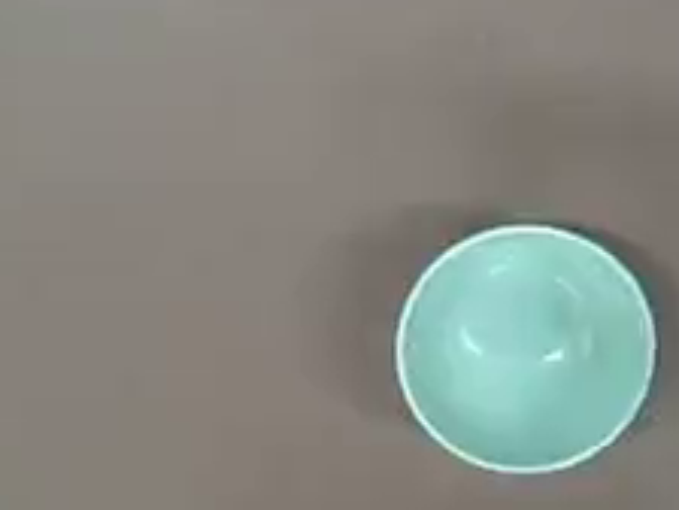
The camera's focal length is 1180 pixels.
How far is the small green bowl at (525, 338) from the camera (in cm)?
56.1
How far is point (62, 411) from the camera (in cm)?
61.4
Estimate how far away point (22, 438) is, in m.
0.616
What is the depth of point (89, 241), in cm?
59.9
